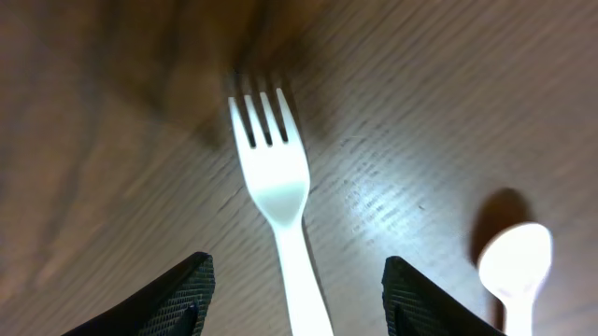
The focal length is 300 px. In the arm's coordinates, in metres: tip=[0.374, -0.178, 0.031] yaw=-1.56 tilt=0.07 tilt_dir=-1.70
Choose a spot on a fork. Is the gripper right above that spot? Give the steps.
Fork: at (275, 168)
Spot straight below the gripper: (290, 213)
Error right in the image ≈ -0.006 m
Error up in the image ≈ 0.021 m
Image right, in the arm's axes = (cos(yaw), sin(yaw)) = (cos(-1.56), sin(-1.56)) = (0.011, -1.000)
Image up, in the arm's axes = (-sin(yaw), cos(yaw)) = (1.000, 0.011)
Move = error right × image right + error up × image up = -0.006 × (0.011, -1.000) + 0.021 × (1.000, 0.011) = (0.021, 0.006) m
New position = tip + move = (0.374, -0.178) + (0.021, 0.006) = (0.395, -0.172) m
Distance to move = √(0.021² + 0.006²) = 0.022 m
Lined up (within 0.02 m)? 0.022 ≥ 0.02, so no
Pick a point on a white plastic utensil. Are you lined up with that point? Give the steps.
White plastic utensil: at (516, 258)
Spot straight below the gripper: (290, 213)
Error right in the image ≈ 0.107 m
Error up in the image ≈ -0.027 m
Image right, in the arm's axes = (cos(yaw), sin(yaw)) = (cos(-1.56), sin(-1.56)) = (0.011, -1.000)
Image up, in the arm's axes = (-sin(yaw), cos(yaw)) = (1.000, 0.011)
Move = error right × image right + error up × image up = 0.107 × (0.011, -1.000) + (-0.027) × (1.000, 0.011) = (-0.026, -0.107) m
New position = tip + move = (0.374, -0.178) + (-0.026, -0.107) = (0.348, -0.285) m
Distance to move = √((-0.026)² + (-0.107)²) = 0.110 m
Lined up (within 0.02 m)? 0.110 ≥ 0.02, so no
